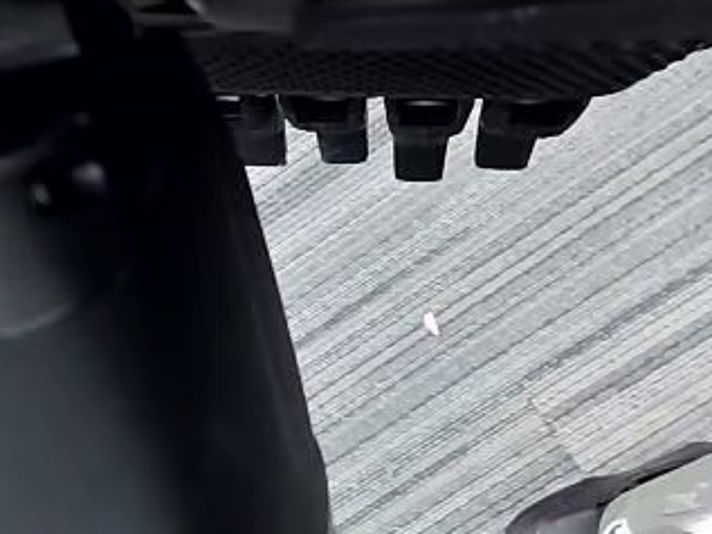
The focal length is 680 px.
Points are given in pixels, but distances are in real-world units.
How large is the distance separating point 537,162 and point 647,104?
102 millimetres

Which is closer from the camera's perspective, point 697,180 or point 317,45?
point 317,45

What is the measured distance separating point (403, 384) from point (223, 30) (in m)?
0.55

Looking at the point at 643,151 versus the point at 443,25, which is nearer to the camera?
the point at 443,25

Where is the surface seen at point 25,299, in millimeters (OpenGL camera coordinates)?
(-22, -2, -46)

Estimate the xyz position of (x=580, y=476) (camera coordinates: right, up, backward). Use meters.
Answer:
(0.180, -0.167, -0.561)

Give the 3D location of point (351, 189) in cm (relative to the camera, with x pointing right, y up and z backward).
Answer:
(-0.4, 7.3, -62.8)

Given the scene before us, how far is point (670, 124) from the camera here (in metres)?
0.57

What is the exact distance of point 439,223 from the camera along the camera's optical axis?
1.987 feet

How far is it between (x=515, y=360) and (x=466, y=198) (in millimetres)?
145

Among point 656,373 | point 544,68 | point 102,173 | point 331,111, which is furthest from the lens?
point 656,373

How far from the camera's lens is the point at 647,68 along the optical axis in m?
0.09

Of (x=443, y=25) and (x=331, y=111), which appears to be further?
(x=331, y=111)

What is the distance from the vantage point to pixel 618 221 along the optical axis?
57.2 centimetres

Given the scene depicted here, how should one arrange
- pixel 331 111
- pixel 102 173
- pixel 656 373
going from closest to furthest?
pixel 102 173 → pixel 331 111 → pixel 656 373

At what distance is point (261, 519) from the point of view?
0.06 m

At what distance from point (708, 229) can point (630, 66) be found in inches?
20.98

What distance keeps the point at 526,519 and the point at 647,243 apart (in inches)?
9.50

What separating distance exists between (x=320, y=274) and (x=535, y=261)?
191 mm

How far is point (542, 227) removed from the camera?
584 millimetres

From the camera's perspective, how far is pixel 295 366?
0.08m

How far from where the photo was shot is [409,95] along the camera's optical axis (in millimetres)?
96

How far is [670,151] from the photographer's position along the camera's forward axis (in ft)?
1.86
